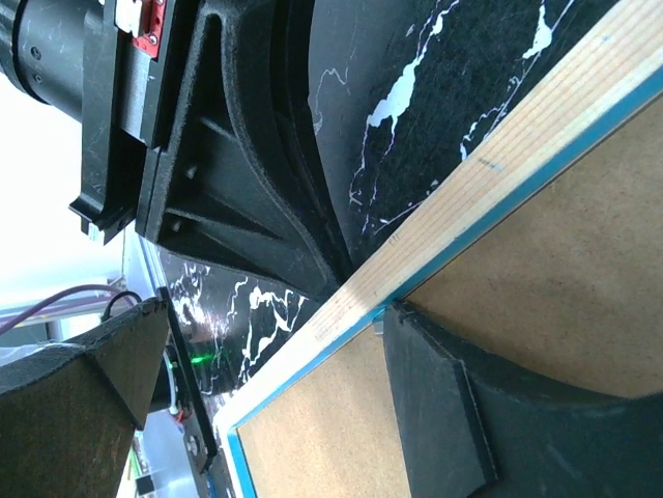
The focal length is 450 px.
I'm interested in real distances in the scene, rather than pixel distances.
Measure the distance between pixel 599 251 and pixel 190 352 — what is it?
40.6 centimetres

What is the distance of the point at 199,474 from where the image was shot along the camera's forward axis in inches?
17.73

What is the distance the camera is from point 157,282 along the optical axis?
524 millimetres

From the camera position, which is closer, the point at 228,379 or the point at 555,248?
the point at 555,248

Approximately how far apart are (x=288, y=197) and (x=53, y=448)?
9.6cm

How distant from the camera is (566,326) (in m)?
0.108

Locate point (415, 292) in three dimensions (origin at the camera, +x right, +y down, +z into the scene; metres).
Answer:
(0.026, 0.014, 0.145)

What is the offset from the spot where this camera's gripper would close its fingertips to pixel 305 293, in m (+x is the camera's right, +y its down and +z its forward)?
(0.009, -0.001, 0.035)

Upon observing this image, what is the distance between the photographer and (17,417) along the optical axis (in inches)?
2.49

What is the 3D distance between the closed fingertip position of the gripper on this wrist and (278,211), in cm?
3.3

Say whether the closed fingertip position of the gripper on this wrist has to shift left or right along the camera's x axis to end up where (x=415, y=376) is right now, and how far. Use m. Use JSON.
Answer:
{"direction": "right", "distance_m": 0.040}

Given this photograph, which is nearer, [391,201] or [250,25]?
[250,25]

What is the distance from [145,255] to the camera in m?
0.573

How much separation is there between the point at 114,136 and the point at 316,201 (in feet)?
0.229

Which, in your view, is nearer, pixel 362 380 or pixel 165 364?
pixel 362 380

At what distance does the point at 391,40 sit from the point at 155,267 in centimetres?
44.3

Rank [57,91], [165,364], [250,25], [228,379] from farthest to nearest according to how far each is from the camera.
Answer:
[165,364] > [228,379] > [57,91] > [250,25]

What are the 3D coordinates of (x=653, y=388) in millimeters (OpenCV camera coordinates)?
(65, 28, 96)

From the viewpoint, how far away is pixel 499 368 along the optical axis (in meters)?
0.088

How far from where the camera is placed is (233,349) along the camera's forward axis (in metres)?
0.324

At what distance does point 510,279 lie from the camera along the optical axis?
11.8cm

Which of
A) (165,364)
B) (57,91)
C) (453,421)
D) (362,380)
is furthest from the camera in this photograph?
(165,364)

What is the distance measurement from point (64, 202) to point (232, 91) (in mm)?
593

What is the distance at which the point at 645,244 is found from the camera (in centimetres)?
9.3

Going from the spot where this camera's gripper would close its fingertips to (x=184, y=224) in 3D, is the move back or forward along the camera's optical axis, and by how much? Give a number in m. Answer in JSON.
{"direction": "forward", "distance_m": 0.023}

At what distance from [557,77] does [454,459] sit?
0.261 ft

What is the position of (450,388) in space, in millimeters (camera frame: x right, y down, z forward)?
(23, 27, 88)
